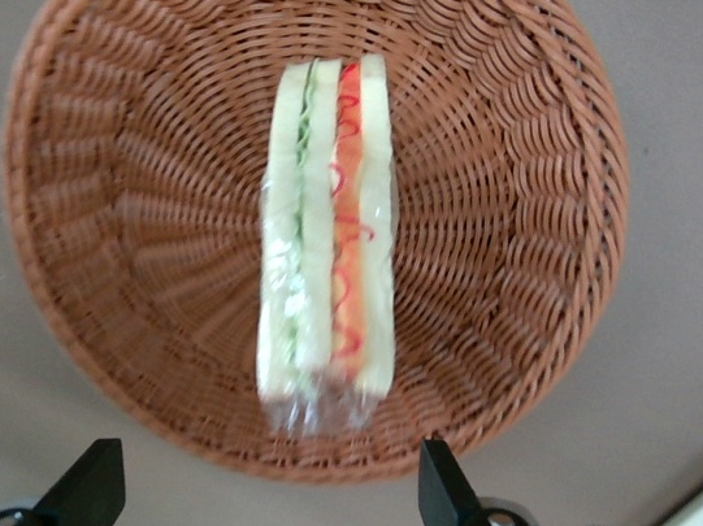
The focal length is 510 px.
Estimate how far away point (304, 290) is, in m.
0.183
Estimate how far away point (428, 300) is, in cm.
28.6
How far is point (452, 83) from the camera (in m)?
0.240
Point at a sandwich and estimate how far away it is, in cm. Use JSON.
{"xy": [329, 227], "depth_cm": 18.8}
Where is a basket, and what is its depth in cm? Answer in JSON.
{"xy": [127, 227], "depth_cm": 29.1}
